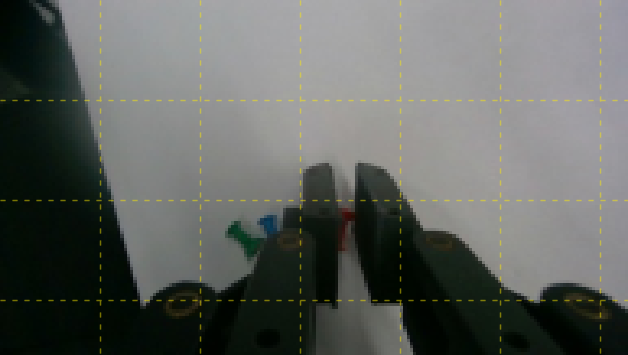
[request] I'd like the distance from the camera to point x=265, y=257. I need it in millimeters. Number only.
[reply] 67
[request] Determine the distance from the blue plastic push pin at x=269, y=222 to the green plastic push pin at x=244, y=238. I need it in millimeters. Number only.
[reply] 11
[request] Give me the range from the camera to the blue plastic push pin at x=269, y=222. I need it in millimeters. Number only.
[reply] 118
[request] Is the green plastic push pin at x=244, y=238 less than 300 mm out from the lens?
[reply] Yes
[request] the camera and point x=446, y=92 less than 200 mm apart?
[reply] Yes
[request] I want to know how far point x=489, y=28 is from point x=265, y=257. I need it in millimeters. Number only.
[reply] 127
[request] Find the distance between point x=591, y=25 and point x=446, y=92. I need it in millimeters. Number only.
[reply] 62
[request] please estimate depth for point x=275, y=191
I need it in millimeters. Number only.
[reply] 123
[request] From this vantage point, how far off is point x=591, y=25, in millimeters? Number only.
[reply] 125
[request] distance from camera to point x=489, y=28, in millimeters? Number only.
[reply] 128
